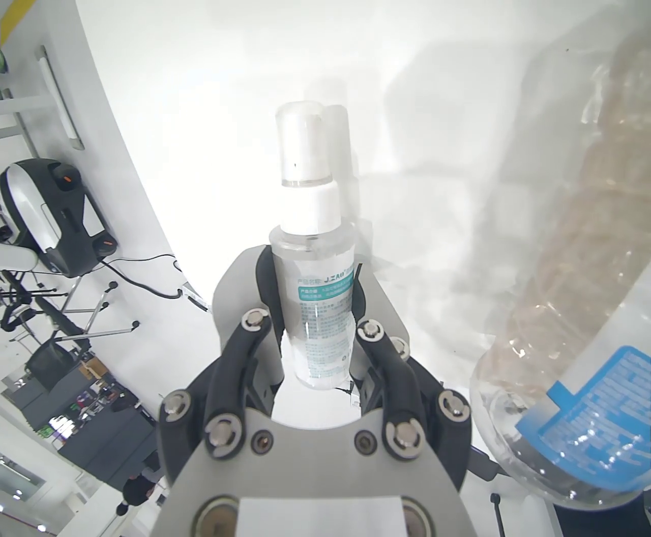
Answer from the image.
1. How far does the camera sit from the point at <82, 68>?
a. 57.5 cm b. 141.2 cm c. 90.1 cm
c
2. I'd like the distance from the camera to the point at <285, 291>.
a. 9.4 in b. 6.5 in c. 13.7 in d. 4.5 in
d
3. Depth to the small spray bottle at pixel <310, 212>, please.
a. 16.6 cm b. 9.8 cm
b
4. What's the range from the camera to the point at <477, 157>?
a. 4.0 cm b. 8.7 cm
b
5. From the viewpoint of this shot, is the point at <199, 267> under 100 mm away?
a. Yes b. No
b
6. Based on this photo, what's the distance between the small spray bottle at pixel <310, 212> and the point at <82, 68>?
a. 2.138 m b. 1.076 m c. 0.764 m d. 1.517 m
d
